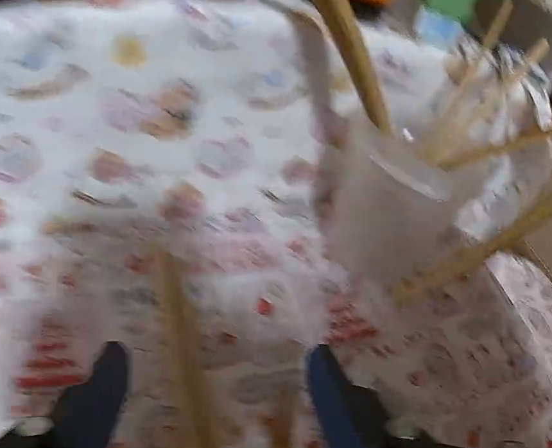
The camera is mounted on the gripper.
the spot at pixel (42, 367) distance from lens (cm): 16.7
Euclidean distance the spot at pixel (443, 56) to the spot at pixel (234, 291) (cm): 22.7
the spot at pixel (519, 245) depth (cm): 41.0
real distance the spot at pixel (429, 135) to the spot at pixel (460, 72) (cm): 6.4
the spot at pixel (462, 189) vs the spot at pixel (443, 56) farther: spot at pixel (443, 56)
